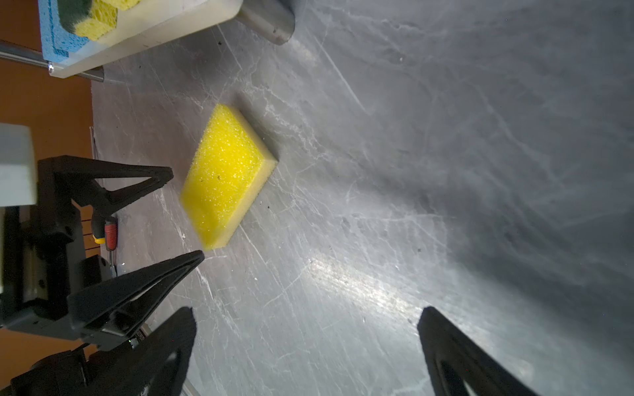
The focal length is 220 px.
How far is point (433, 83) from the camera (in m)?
0.117
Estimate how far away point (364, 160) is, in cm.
14.1
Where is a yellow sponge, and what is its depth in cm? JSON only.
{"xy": [234, 162], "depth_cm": 18.2}
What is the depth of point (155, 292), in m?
0.179
